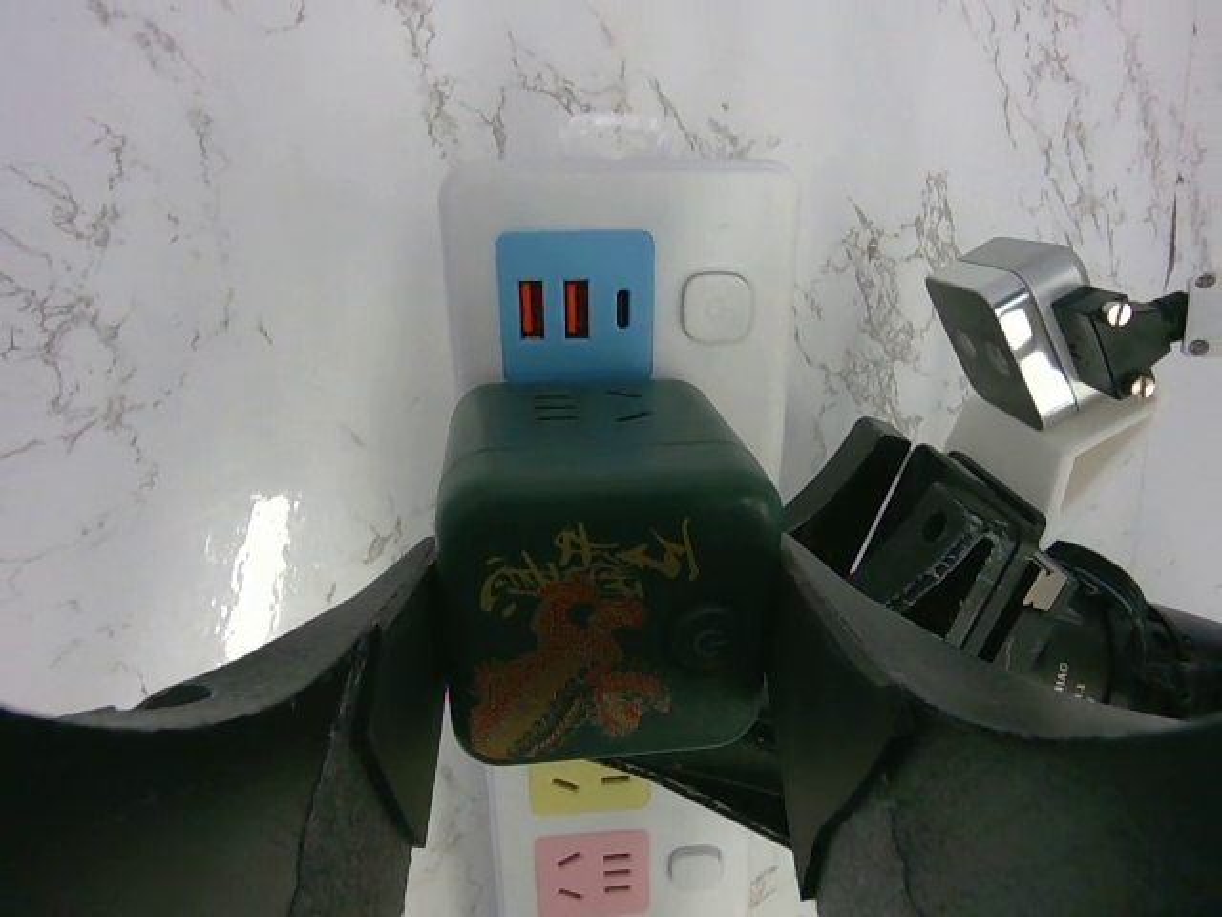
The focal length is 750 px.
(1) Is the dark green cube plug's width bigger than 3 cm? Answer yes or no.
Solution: Yes
